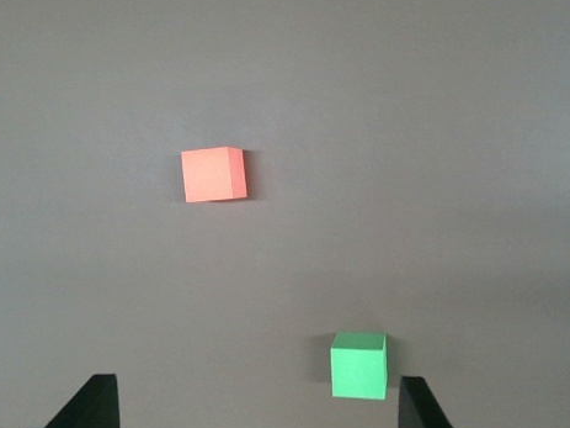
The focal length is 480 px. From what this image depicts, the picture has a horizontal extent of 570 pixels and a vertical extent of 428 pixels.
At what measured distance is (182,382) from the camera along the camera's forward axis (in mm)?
671

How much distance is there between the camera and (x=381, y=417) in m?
0.62

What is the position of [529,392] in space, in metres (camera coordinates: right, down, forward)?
(0.301, 0.219, 0.575)

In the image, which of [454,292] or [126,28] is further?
[126,28]

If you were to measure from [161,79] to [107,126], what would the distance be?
0.10 meters

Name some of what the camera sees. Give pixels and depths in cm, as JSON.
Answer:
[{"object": "green cube", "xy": [360, 364], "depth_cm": 55.4}, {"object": "orange cube", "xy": [214, 174], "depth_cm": 57.2}]

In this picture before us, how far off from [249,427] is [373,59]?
51.3 cm

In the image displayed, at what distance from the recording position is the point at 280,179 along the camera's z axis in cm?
61.8

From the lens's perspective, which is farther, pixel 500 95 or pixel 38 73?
pixel 38 73

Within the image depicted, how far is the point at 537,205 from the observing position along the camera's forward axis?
21.93 inches

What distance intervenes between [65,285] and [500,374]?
606 millimetres

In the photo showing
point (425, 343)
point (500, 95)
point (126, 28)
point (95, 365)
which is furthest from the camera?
point (95, 365)

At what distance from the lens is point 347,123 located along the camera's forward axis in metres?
0.59

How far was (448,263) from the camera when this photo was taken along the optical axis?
1.912 ft

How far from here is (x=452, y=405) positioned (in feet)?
1.95

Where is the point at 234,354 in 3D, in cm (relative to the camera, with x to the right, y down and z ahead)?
(-6.9, 19.3, 65.1)

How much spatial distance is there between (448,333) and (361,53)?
362 mm

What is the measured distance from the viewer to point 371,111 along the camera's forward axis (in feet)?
1.93
